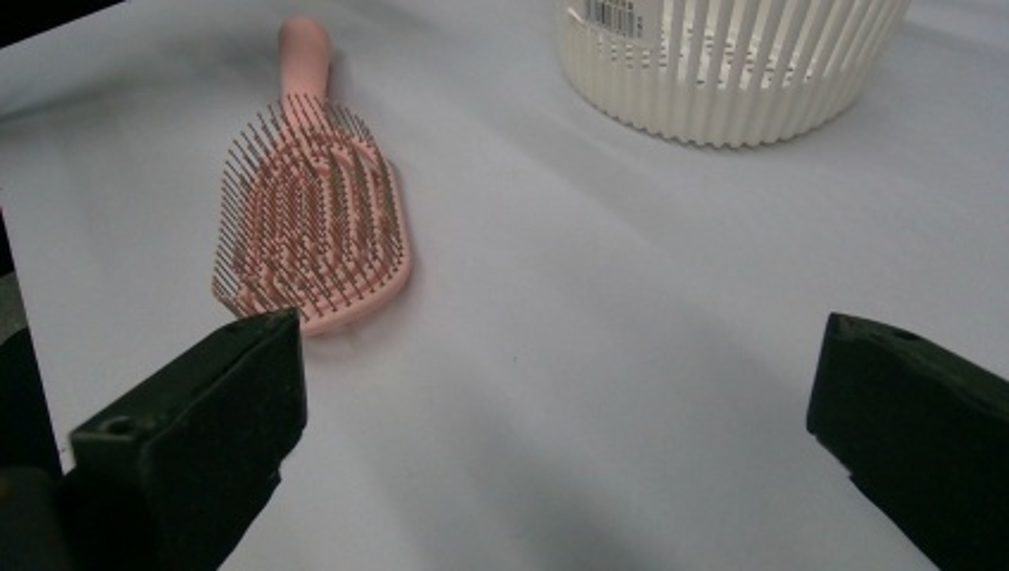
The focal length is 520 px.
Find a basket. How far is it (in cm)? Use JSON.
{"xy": [717, 72], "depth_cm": 19.4}
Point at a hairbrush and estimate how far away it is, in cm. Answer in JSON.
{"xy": [312, 246], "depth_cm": 20.8}
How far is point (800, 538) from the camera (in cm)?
13.3
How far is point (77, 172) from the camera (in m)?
0.29
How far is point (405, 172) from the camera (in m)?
0.25
